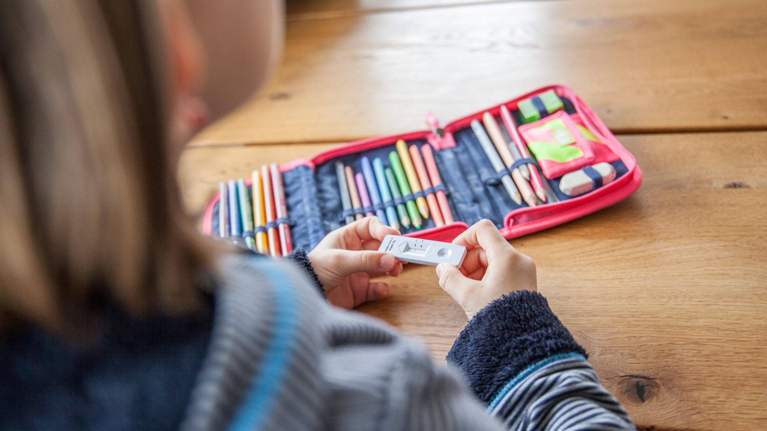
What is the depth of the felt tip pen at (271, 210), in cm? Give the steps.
Edge pixels: (265, 164), (276, 256)
Real size across the line of sight ≈ 12.7 cm
Size in pixels = √((276 - 265)² + (256 - 164)²) = 93 px
Focal length ≈ 560 px
Depth = focal length · real size / size in pixels = 560 · 12.7 / 93 = 76.5 cm
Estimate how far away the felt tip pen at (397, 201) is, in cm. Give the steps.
Edge pixels: (386, 167), (407, 228)
Real size across the line of sight ≈ 8.7 cm
Size in pixels = √((407 - 386)² + (228 - 167)²) = 65 px
Depth = focal length · real size / size in pixels = 560 · 8.7 / 65 = 75.0 cm
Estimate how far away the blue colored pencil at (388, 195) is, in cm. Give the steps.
Edge pixels: (372, 161), (400, 229)
Real size across the line of sight ≈ 10.1 cm
Size in pixels = √((400 - 372)² + (229 - 161)²) = 74 px
Depth = focal length · real size / size in pixels = 560 · 10.1 / 74 = 76.4 cm
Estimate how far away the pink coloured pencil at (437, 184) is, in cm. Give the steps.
Edge pixels: (424, 144), (450, 223)
Real size across the line of sight ≈ 11.4 cm
Size in pixels = √((450 - 424)² + (223 - 144)²) = 83 px
Depth = focal length · real size / size in pixels = 560 · 11.4 / 83 = 76.9 cm
